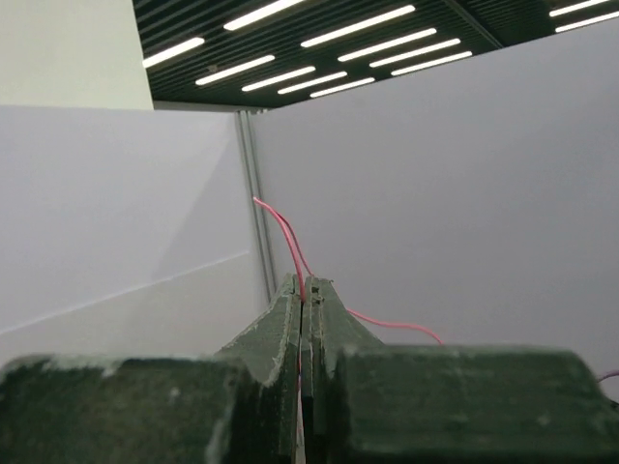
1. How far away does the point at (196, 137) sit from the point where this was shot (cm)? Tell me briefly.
100.7cm from the camera.
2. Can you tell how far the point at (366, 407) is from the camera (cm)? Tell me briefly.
The point at (366, 407) sits about 3.5cm away.
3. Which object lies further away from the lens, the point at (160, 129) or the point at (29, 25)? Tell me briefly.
It's the point at (29, 25).
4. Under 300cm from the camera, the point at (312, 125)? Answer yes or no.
Yes.
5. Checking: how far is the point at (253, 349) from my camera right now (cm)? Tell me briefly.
Roughly 8.2cm from the viewpoint.
